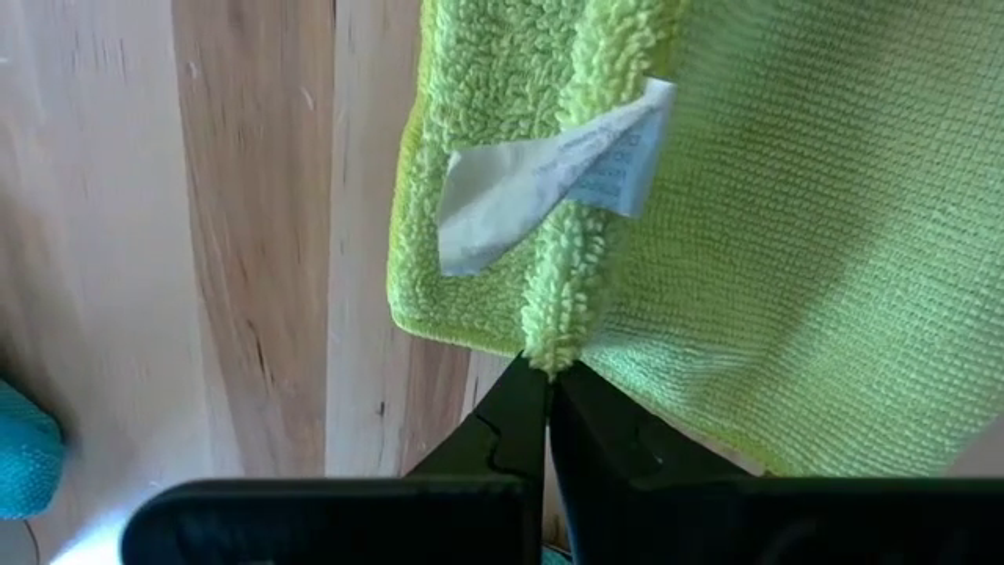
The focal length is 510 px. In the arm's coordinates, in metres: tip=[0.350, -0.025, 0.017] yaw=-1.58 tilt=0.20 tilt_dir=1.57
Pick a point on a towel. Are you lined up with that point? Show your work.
Towel: pixel (782, 308)
Spot straight below the gripper: (564, 331)
Gap right in the image ≈ 0.050 m
Gap up in the image ≈ 0.011 m
Image right, in the arm's axes = (cos(yaw), sin(yaw)) = (cos(-1.58), sin(-1.58)) = (-0.009, -1.000)
Image up, in the arm's axes = (-sin(yaw), cos(yaw)) = (1.000, -0.009)
Move = gap right × image right + gap up × image up = 0.050 × (-0.009, -1.000) + 0.011 × (1.000, -0.009) = (0.011, -0.050) m
New position = tip + move = (0.350, -0.025) + (0.011, -0.050) = (0.361, -0.075) m
Length of the move = √(0.011² + (-0.050)²) = 0.051 m
Lined up (within 0.02 m)? 0.051 ≥ 0.02, so no
